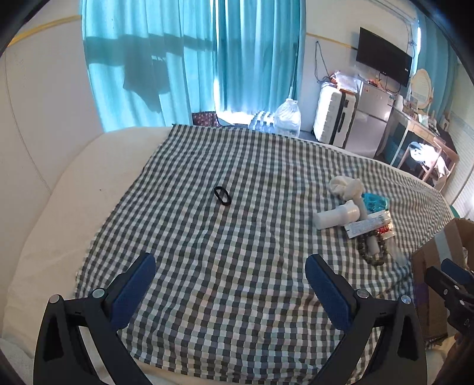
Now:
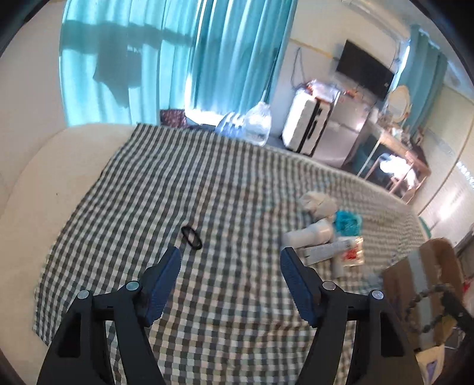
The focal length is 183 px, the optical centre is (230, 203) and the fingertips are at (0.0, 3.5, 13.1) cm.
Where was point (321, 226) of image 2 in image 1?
[349, 207]
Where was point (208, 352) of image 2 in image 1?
[241, 324]
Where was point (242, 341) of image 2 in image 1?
[273, 314]
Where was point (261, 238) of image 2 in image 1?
[293, 219]
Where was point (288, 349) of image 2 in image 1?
[317, 325]
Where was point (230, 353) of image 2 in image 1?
[261, 326]
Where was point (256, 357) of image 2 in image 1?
[286, 330]
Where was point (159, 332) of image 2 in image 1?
[196, 303]
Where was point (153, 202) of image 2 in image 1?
[192, 191]
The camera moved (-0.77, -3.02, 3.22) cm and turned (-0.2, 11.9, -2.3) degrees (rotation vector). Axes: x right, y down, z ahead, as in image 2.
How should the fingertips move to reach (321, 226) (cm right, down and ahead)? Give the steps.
Match in image 1: (349, 207)
Lens distortion: too large to triangulate
Depth by eye ≈ 31.6 cm
Right of the camera ≈ 17.5 cm
Down from the camera ≈ 4.5 cm
From the fingertips = (right, down, depth) - fingertips = (17.5, 4.5, 31.6) - (0.0, 3.5, 13.1) = (17.5, 1.0, 18.5) cm
Between the fingers? no
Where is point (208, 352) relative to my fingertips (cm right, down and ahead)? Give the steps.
Match in image 1: (241, 324)
Lens distortion: too large to triangulate
Depth by eye ≈ 18.4 cm
Right of the camera ≈ -2.9 cm
Down from the camera ≈ 20.1 cm
From the fingertips = (right, down, depth) - fingertips = (-2.9, 20.1, 18.4) - (0.0, 3.5, 13.1) = (-2.9, 16.6, 5.3) cm
Between the fingers? no
